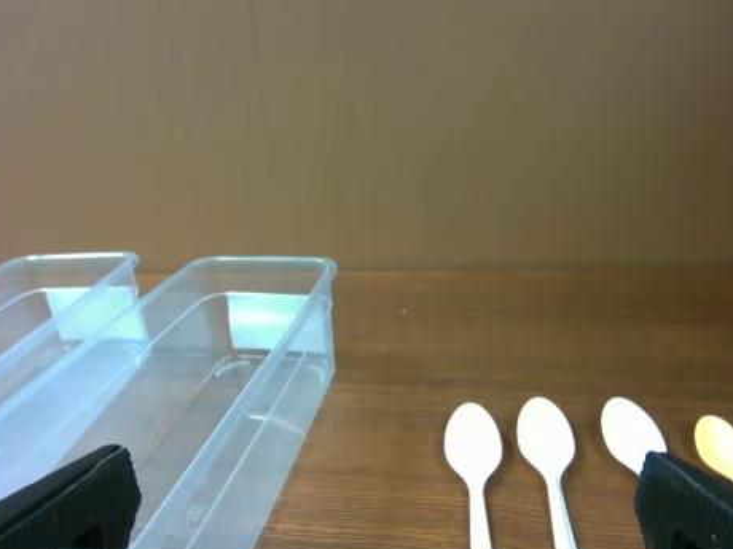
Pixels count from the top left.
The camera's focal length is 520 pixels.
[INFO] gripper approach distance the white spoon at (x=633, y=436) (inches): 7.8
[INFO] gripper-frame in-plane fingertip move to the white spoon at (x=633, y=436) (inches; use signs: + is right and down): +6.4, +6.4
